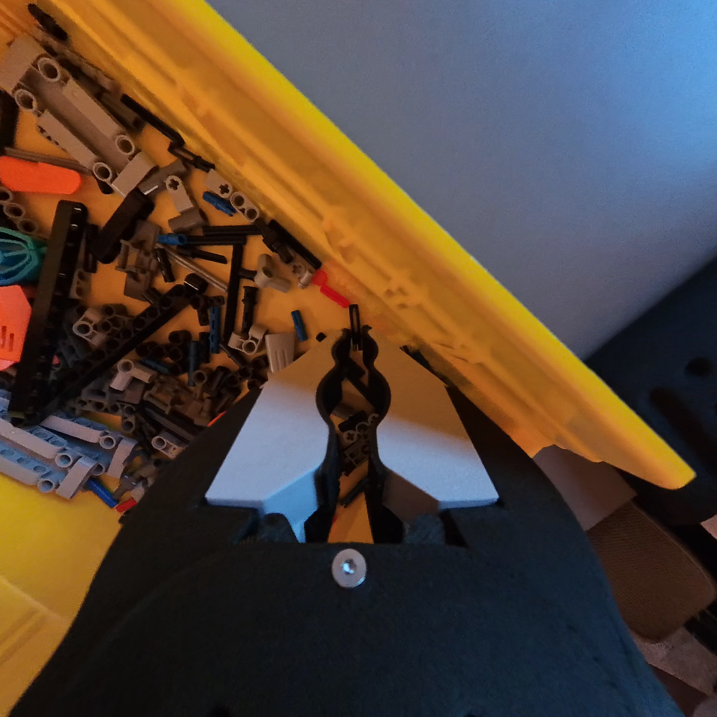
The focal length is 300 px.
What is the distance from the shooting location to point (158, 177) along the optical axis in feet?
0.455

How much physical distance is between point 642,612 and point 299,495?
1.334 ft

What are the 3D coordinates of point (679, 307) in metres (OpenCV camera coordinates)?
(0.149, -0.024, 0.140)

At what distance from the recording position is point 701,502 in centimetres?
14.7

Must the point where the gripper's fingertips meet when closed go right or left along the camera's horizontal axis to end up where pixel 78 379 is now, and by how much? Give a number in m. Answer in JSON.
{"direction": "left", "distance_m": 0.132}

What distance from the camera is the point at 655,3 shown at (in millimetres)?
131

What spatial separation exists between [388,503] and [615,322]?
6.20 inches

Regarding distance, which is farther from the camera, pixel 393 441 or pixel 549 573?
pixel 393 441

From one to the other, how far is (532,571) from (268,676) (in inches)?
1.76

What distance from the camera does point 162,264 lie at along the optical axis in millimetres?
145

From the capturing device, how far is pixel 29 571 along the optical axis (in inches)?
5.24

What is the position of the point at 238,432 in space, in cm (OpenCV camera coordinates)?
(-3.2, 2.0, 8.1)

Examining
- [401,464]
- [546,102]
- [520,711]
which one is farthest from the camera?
[546,102]

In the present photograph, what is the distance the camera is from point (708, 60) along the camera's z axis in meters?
0.134

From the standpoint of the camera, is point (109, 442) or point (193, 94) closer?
point (193, 94)

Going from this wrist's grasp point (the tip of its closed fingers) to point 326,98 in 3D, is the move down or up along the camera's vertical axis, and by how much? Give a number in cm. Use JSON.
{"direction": "up", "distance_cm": 10.7}

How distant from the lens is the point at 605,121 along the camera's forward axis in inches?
5.49

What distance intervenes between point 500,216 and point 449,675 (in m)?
0.165

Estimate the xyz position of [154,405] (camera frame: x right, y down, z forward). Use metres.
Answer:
(-0.108, 0.025, 0.159)

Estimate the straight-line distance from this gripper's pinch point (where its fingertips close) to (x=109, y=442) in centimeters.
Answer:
14.5

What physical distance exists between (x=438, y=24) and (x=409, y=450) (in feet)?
0.604

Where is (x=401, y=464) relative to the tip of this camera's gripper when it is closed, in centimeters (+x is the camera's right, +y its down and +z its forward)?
(1.1, 4.0, -8.1)

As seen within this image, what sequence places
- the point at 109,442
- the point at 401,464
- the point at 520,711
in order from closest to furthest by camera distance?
the point at 520,711 → the point at 401,464 → the point at 109,442

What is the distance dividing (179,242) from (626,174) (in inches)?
8.41

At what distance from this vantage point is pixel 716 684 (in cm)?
97.9

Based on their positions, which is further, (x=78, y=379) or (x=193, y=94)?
(x=78, y=379)

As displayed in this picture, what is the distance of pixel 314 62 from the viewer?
13.8 cm
